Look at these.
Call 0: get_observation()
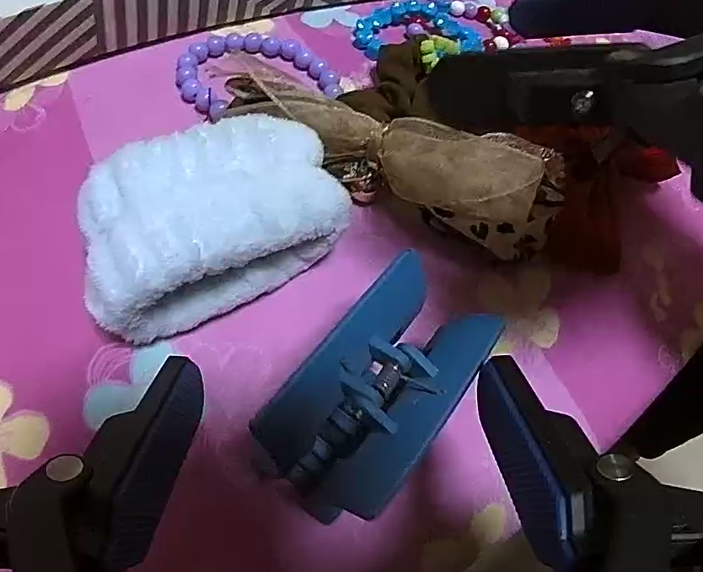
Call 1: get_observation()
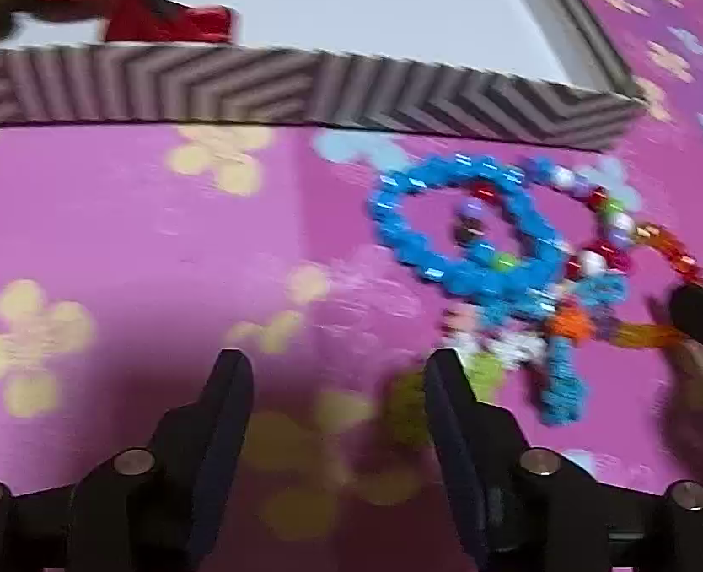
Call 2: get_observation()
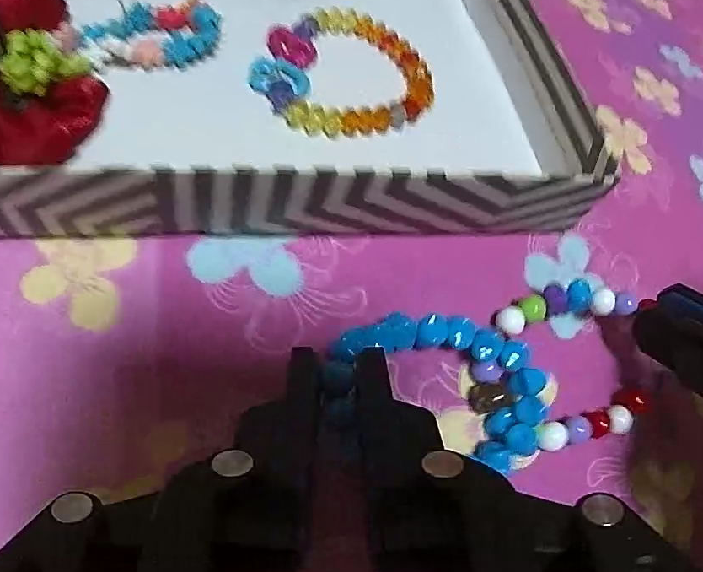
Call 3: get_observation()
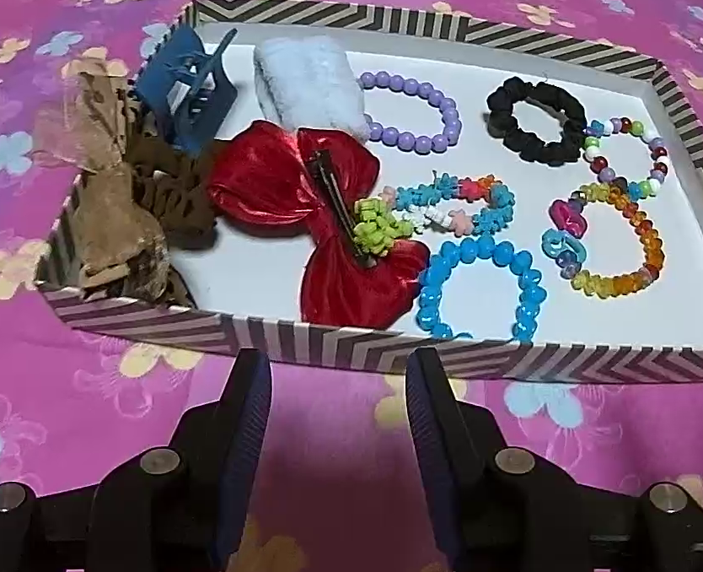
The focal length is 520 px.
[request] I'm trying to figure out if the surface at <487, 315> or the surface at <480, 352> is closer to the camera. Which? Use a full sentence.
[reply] Depth-wise, of the surface at <487, 315> and the surface at <480, 352>, the nearer is the surface at <480, 352>.
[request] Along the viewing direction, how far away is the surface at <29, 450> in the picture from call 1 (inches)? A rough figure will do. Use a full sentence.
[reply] The camera is separated from the surface at <29, 450> in the picture from call 1 by 5 inches.
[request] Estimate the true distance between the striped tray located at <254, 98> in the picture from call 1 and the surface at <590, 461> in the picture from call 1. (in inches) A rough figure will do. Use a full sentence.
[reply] The Euclidean distance from the striped tray located at <254, 98> in the picture from call 1 to the surface at <590, 461> in the picture from call 1 measures 7 inches.
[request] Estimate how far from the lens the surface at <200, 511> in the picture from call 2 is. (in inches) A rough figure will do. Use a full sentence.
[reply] The estimated depth of the surface at <200, 511> in the picture from call 2 from the camera is 3 inches.
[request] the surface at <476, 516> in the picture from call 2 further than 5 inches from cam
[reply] Nope
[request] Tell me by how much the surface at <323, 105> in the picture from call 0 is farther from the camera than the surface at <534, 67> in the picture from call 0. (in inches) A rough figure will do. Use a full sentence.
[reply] The range offset of the surface at <323, 105> in the picture from call 0 beyond the surface at <534, 67> in the picture from call 0 is 3 inches.
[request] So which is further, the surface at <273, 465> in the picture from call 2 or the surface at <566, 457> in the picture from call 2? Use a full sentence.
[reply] Between the surface at <273, 465> in the picture from call 2 and the surface at <566, 457> in the picture from call 2, the object deeper in the scene is the surface at <566, 457> in the picture from call 2.
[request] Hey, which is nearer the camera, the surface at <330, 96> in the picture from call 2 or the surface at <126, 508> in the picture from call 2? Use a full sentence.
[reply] Between the surface at <330, 96> in the picture from call 2 and the surface at <126, 508> in the picture from call 2, the one that comes first in depth is the surface at <126, 508> in the picture from call 2.
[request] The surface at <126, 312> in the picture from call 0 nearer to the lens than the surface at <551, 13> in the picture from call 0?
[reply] Yep
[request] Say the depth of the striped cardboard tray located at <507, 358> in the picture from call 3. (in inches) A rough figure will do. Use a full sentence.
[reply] The range from the camera to the striped cardboard tray located at <507, 358> in the picture from call 3 is 7 inches.
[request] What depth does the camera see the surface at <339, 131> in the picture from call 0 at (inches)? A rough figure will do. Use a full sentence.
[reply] The camera's distance to the surface at <339, 131> in the picture from call 0 comes out to 7 inches.
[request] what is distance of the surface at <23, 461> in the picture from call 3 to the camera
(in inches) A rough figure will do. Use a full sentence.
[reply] Measured from the camera, the surface at <23, 461> in the picture from call 3 is 7 inches away.
